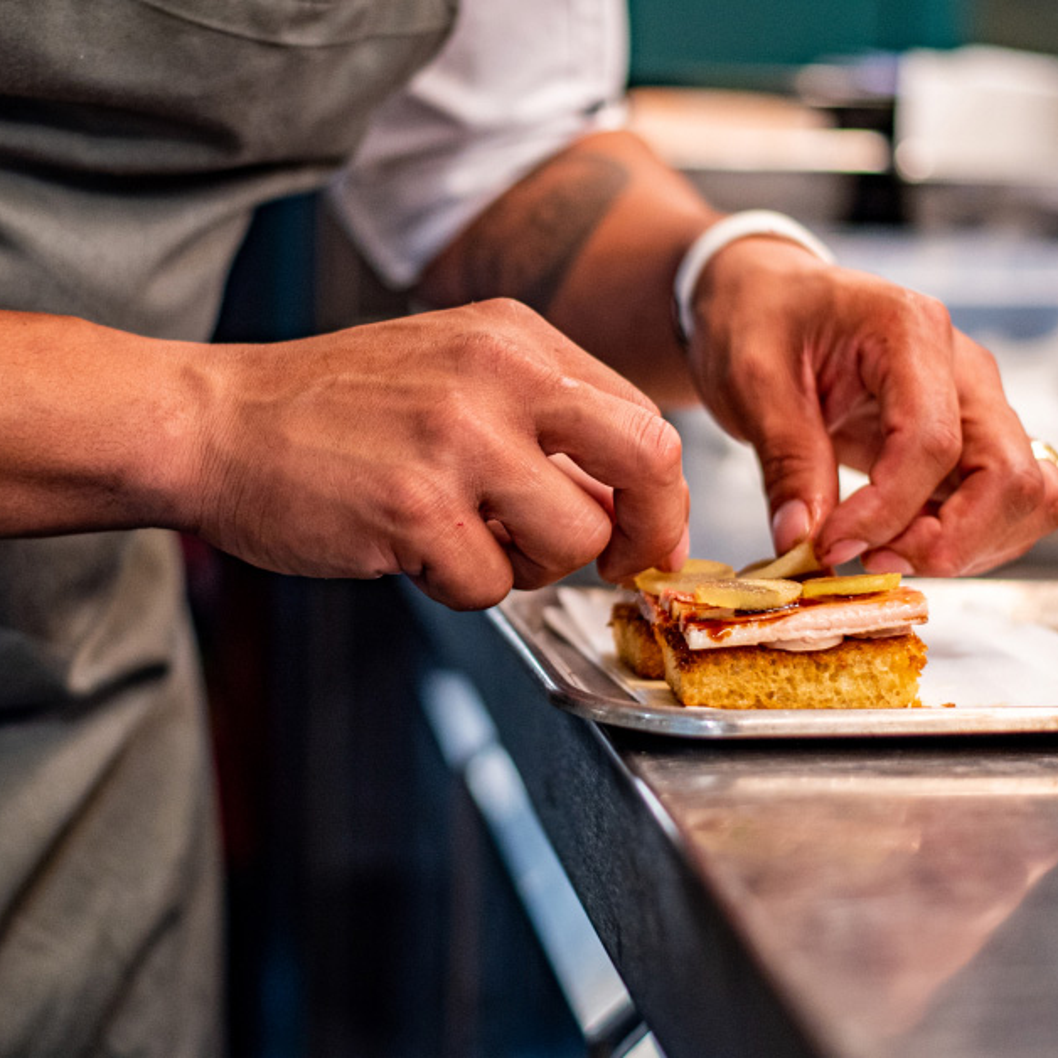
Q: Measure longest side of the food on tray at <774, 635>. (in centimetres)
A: About 8.2 cm
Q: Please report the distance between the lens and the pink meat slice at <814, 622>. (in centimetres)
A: About 47.0 cm
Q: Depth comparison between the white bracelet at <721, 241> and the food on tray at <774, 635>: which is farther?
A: The white bracelet
